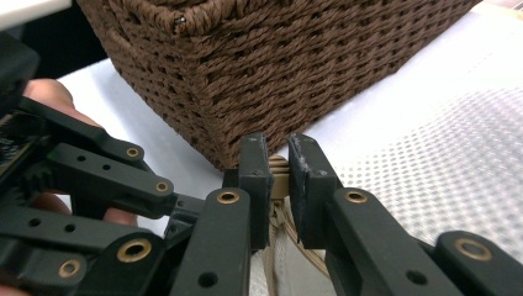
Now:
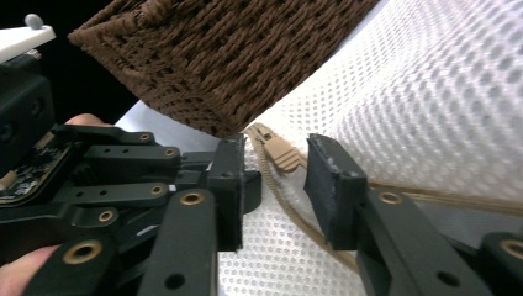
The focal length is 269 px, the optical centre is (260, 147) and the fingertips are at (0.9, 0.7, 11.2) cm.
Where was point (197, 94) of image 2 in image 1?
[203, 114]
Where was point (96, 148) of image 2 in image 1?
[67, 150]
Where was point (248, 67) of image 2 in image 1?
[261, 103]
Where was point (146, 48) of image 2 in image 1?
[165, 47]
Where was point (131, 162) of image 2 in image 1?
[109, 182]
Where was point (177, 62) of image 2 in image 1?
[198, 80]
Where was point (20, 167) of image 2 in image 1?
out of view
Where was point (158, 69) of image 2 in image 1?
[164, 67]
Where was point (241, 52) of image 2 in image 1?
[261, 87]
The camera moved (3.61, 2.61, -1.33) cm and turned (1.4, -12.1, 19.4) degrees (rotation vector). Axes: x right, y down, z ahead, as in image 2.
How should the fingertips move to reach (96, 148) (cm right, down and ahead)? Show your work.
Match in image 1: (67, 150)
Lens distortion: small
Without the rotation = (67, 150) rotated by (-1.4, 12.1, -19.4) degrees = (153, 204)
Shift in x = 153 − 96 = 57 px
Pixels from centre = 153 − 260 = -107 px
Depth = (focal length × move right − pixels from centre × move ahead) ÷ shift = (269 × 3.61 − (-107) × (-1.33)) ÷ 57 = (971.09 − 142.31) ÷ 57 = 828.78 ÷ 57 = 14.5 cm
Right of the camera = (x − centre x) × depth ÷ focal length = (96 − 260) × 14.5 ÷ 269 = -8.8 cm
Down from the camera = (y − centre y) × depth ÷ focal length = (148 − 147) × 14.5 ÷ 269 = 0.1 cm
From the fingertips = (right, down, depth) − fingertips = (-8.8, 0.1, 14.5) − (0.9, 0.7, 11.2) = (-9.7, -0.6, 3.3) cm
Is that point where the fingertips would close? no
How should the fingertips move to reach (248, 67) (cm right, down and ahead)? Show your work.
Match in image 1: (261, 103)
Lens distortion: small
Without the rotation = (261, 103) rotated by (-1.4, 12.1, -19.4) degrees = (304, 101)
Shift in x = 304 − 248 = 56 px
Pixels from centre = 304 − 260 = 44 px
Depth = (focal length × move right − pixels from centre × move ahead) ÷ shift = (269 × 3.61 − 44 × (-1.33)) ÷ 56 = (971.09 − (-58.52)) ÷ 56 = 1029.61 ÷ 56 = 18.4 cm
Right of the camera = (x − centre x) × depth ÷ focal length = (248 − 260) × 18.4 ÷ 269 = -0.8 cm
Down from the camera = (y − centre y) × depth ÷ focal length = (67 − 147) × 18.4 ÷ 269 = -5.5 cm
From the fingertips = (right, down, depth) − fingertips = (-0.8, -5.5, 18.4) − (0.9, 0.7, 11.2) = (-1.7, -6.2, 7.2) cm
Is that point where the fingertips would close? no
